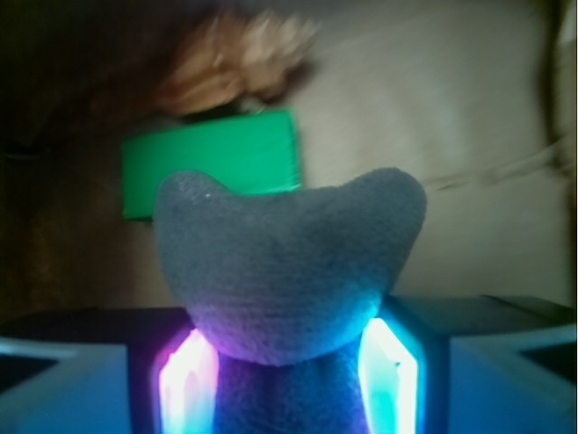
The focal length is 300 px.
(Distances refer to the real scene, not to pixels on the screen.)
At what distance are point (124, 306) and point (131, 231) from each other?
0.103ft

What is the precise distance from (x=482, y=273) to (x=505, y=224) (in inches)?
0.79

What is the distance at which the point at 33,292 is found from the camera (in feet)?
0.372

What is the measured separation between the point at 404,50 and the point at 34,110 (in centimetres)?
13.8

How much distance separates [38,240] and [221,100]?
9.7 centimetres

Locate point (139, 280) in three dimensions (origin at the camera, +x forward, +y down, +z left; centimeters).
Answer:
(11.8, 2.4, 5.4)

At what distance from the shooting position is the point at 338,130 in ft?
0.364

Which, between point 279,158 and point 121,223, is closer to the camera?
point 279,158

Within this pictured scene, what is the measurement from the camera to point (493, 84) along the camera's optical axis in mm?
105

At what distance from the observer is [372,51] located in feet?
0.359

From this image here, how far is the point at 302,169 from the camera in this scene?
0.112m

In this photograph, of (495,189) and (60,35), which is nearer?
(60,35)

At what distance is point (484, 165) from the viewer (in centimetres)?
10.6

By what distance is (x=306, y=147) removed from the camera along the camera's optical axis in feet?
0.368

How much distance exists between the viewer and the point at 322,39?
0.111 meters

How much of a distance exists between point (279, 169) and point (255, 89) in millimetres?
29

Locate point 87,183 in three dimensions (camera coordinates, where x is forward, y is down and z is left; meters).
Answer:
(0.119, -0.015, 0.077)

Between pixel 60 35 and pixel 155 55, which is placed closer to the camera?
pixel 60 35

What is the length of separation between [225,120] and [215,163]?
1.5 centimetres

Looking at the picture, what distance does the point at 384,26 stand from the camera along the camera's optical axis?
109 millimetres

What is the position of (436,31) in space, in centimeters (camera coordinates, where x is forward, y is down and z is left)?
(10.7, -7.3, -6.2)
